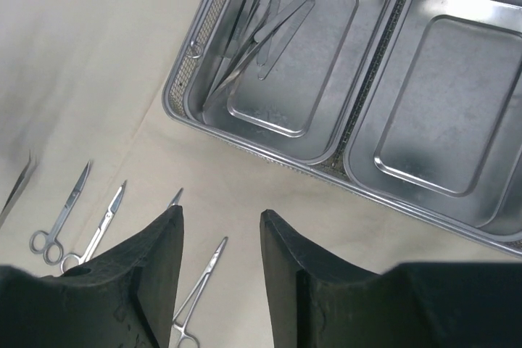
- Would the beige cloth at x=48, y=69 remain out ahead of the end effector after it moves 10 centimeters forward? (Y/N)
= Y
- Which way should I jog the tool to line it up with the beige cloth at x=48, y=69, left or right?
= left
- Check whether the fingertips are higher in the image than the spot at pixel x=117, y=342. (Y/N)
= Y
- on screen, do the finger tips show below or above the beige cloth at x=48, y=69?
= below
